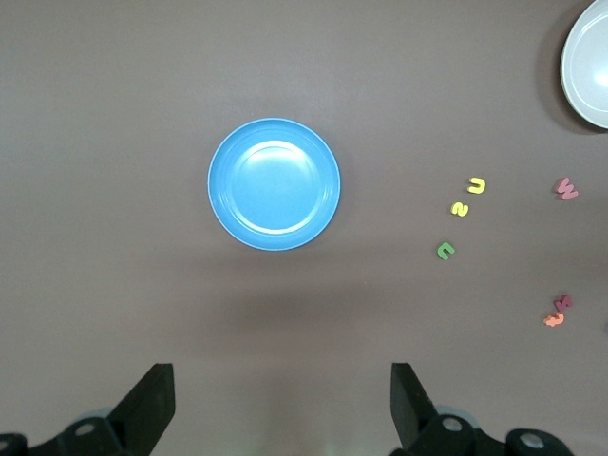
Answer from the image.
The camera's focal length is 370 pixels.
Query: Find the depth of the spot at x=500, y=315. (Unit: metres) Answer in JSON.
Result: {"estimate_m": 0.620}
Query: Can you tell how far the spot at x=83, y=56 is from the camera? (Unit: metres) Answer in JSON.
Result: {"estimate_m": 0.530}
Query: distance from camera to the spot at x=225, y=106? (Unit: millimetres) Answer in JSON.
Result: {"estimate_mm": 548}
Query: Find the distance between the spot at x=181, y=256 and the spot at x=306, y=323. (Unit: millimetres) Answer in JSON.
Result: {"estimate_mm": 231}
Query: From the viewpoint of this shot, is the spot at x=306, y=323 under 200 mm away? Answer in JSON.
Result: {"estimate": false}
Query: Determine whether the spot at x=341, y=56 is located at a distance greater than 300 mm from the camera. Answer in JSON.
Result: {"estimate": true}
